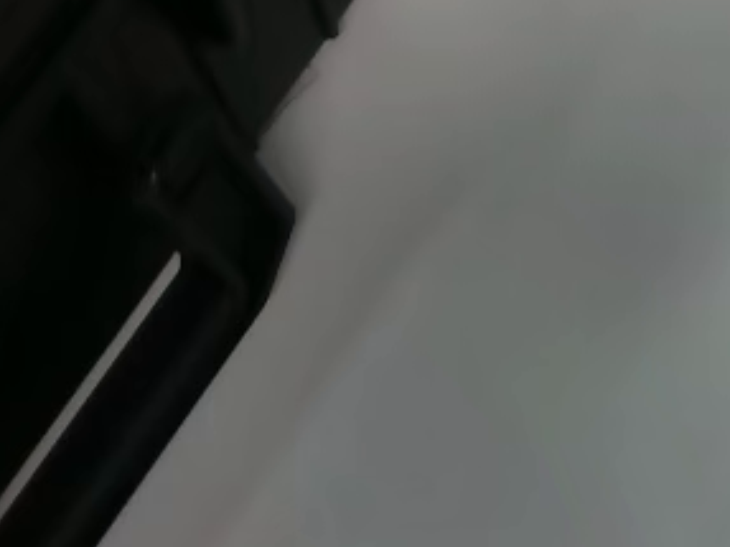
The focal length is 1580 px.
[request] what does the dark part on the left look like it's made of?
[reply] It looks like black plastic or black-coated metal.
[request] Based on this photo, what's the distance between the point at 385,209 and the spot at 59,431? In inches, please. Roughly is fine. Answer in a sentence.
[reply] In the real scene, the point at 385,209 and the spot at 59,431 are separated by 3 inches, point to point.
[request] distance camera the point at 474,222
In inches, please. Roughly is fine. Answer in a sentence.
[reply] The point at 474,222 is at a depth of 12 inches.
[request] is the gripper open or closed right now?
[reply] can't tell from this view
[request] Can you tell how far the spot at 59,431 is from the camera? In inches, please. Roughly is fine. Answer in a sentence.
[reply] The depth of the spot at 59,431 is 12 inches.
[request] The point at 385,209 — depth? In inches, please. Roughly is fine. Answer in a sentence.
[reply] The scene depth at the point at 385,209 is 12 inches.
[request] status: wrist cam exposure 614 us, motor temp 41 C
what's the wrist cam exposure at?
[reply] 614 us
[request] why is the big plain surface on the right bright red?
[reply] it's not red, it's pale grey
